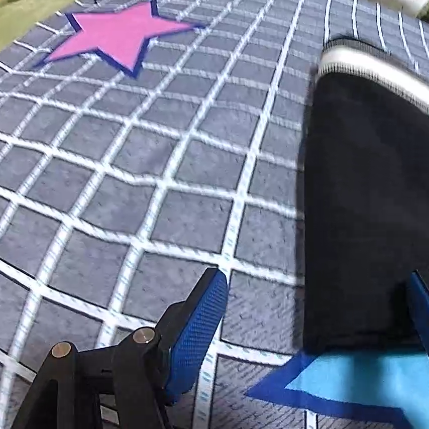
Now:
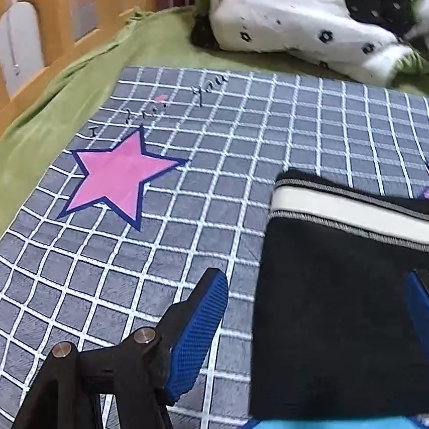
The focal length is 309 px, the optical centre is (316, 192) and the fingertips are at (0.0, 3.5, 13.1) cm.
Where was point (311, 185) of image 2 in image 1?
[371, 50]
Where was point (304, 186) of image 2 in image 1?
[363, 49]
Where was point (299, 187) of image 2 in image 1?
[357, 49]
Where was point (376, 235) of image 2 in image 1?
out of view
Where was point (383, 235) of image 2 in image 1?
out of view
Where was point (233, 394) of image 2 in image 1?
[266, 306]
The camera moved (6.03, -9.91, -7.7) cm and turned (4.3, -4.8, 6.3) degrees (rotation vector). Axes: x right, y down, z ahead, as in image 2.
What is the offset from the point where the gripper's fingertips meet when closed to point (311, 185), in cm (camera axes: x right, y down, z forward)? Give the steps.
Same point in image 1: (371, 50)
Lens distortion: too large to triangulate
Estimated depth ≈ 32.4 cm
Right of the camera = (x - centre x) × depth / focal length = (311 - 316) × 32.4 / 309 = -0.5 cm
Down from the camera = (y - centre y) × depth / focal length = (185 - 192) × 32.4 / 309 = -0.7 cm
Offset = (right, down, depth) - fingertips = (-0.5, -0.7, 32.4) - (0.0, 3.5, 13.1) = (-0.5, -4.2, 19.3) cm
Would the fingertips close on that exact spot? no
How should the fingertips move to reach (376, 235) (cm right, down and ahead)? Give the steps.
Same point in image 1: out of view, so can't triangulate
Estimated depth ≈ 30.8 cm
Right of the camera ≈ 6.1 cm
Down from the camera ≈ 4.4 cm
Offset = (right, down, depth) - fingertips = (6.1, 4.4, 30.8) - (0.0, 3.5, 13.1) = (6.1, 0.9, 17.7) cm
Would the fingertips close on that exact spot? no
